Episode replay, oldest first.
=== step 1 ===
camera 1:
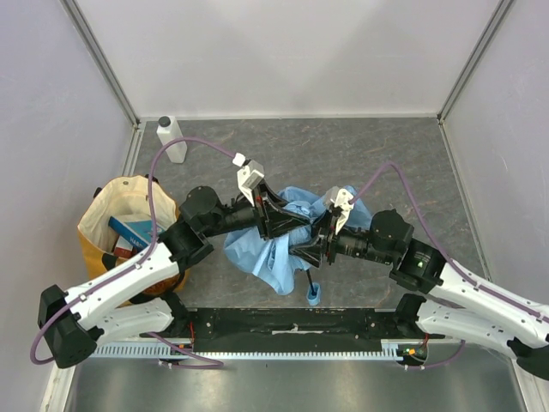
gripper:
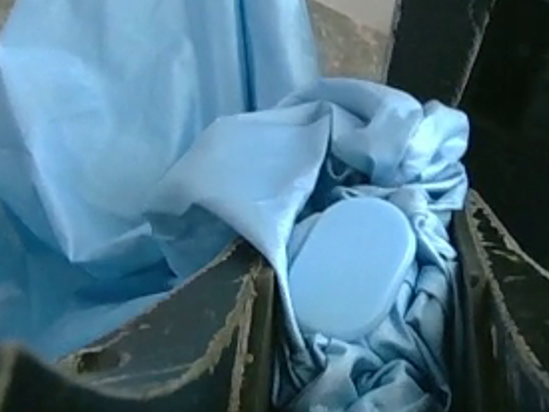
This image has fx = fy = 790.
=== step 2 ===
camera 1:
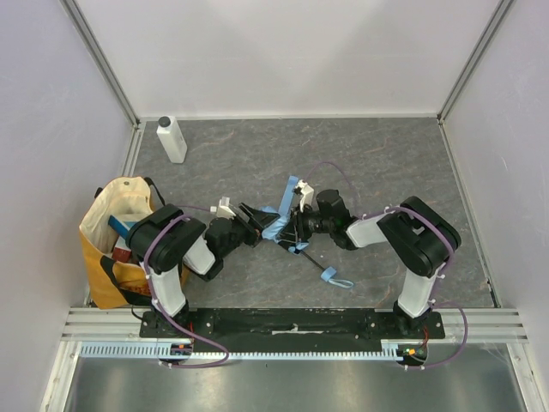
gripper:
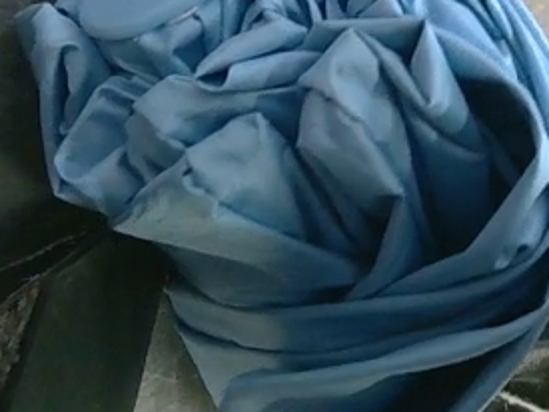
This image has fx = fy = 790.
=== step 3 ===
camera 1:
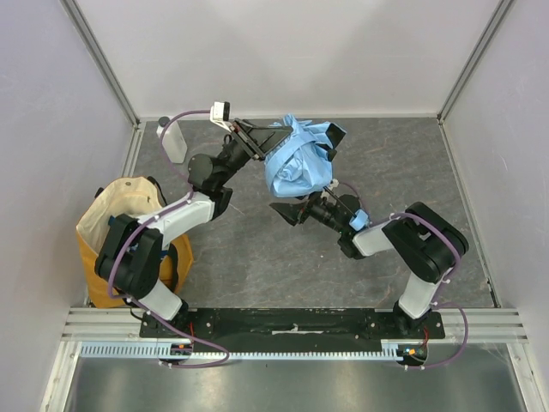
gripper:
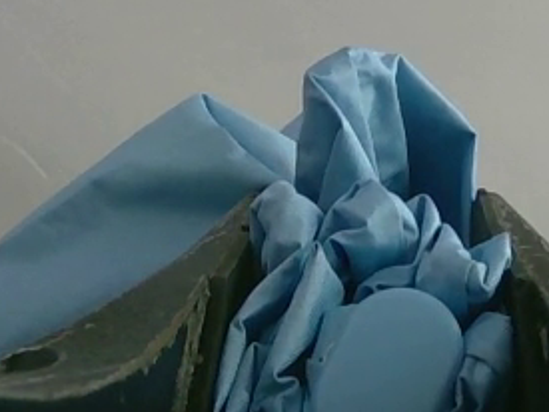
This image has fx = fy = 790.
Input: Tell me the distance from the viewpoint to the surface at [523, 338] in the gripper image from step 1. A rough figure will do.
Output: The distance between the lens and the surface at [523, 338] in the gripper image from step 1 is 8 cm.
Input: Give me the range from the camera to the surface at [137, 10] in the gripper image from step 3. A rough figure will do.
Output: Seen from the camera, the surface at [137, 10] in the gripper image from step 3 lies at a depth of 72 cm.
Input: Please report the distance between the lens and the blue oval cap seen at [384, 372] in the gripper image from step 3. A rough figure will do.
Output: From the lens, the blue oval cap seen at [384, 372] in the gripper image from step 3 is about 9 cm away.
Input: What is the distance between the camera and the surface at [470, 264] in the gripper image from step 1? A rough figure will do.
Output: Judging by eye, the surface at [470, 264] in the gripper image from step 1 is 11 cm from the camera.
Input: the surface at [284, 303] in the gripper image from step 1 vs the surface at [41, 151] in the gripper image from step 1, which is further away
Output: Of the surface at [284, 303] in the gripper image from step 1 and the surface at [41, 151] in the gripper image from step 1, the one sitting further away is the surface at [41, 151] in the gripper image from step 1.
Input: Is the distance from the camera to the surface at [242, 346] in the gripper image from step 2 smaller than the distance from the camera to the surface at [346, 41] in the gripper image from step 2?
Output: no
